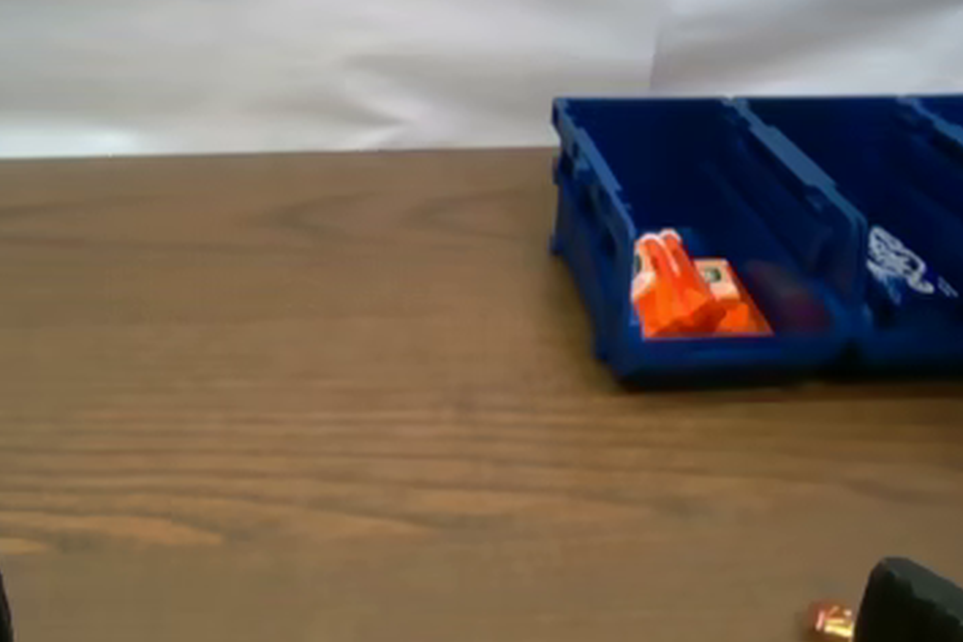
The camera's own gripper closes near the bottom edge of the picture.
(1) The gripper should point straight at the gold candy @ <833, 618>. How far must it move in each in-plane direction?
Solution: 0.127 m to the right, then 0.149 m down
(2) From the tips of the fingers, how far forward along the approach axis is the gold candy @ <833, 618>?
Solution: 0.143 m
